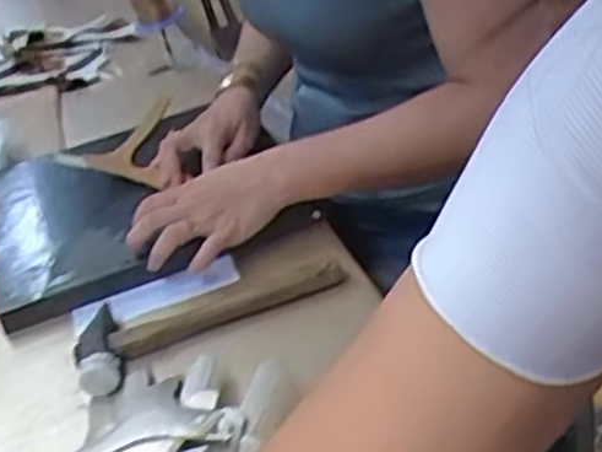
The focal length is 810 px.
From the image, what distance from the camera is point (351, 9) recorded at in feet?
2.301

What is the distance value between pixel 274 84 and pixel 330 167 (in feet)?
0.934

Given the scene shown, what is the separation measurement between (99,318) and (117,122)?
22.04 inches

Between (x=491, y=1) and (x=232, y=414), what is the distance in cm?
38.9

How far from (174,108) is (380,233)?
29.2cm

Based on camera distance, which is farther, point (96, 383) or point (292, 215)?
point (292, 215)

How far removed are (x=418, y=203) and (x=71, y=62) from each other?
2.223 feet

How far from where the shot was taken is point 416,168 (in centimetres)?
70.0

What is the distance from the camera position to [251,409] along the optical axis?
0.523 meters

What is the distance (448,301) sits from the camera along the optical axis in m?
0.247

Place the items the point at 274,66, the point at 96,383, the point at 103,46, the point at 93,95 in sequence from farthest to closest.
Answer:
the point at 103,46, the point at 93,95, the point at 274,66, the point at 96,383

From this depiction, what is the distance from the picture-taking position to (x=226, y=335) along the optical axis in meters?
0.620

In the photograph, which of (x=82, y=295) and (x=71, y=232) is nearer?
(x=82, y=295)

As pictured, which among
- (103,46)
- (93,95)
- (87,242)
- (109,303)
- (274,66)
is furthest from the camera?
(103,46)

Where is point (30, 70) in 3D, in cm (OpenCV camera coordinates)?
(-40.1, -23.0, 120.8)

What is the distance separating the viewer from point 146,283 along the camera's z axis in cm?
70.8

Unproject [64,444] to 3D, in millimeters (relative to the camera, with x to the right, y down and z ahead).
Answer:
(-163, 150, 560)

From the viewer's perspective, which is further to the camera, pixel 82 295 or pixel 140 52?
pixel 140 52

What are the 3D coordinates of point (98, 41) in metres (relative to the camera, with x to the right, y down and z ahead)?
(-0.323, -0.295, 1.300)

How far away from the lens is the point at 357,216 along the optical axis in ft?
2.690

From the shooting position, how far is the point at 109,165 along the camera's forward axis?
852 millimetres

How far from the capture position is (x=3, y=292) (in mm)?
714

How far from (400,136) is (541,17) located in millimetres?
152
